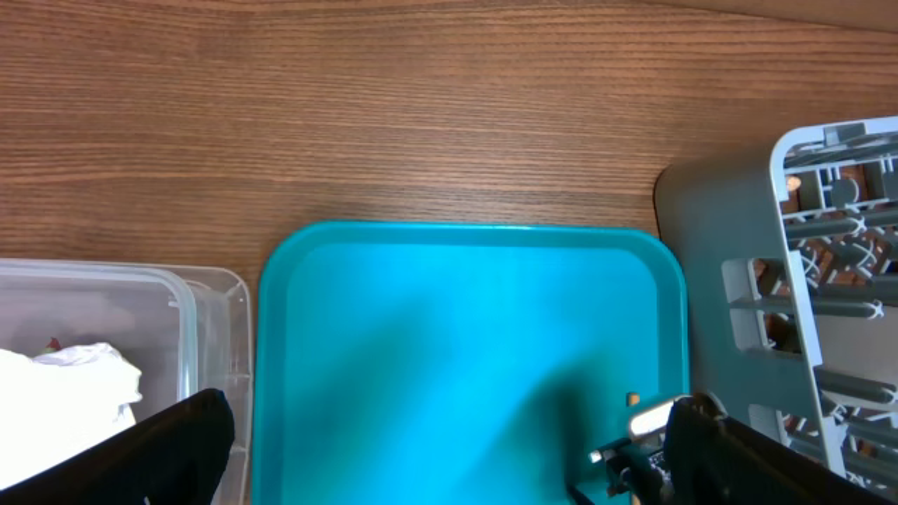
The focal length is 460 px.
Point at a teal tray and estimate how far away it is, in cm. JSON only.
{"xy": [463, 338], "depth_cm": 32.2}
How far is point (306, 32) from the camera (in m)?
0.32
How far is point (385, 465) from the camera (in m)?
0.31
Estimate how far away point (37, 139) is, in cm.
29.0
